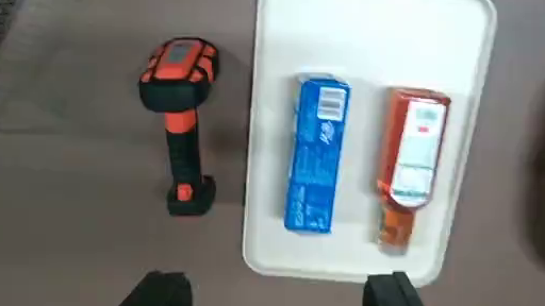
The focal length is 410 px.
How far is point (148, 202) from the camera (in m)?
0.532
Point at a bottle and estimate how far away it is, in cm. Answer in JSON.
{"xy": [418, 111], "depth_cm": 43.3}
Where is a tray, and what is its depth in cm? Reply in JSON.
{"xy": [380, 34], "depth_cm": 46.8}
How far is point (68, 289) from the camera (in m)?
0.571
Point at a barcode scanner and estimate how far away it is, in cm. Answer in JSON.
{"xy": [181, 73], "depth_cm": 40.2}
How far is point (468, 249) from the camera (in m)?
0.550
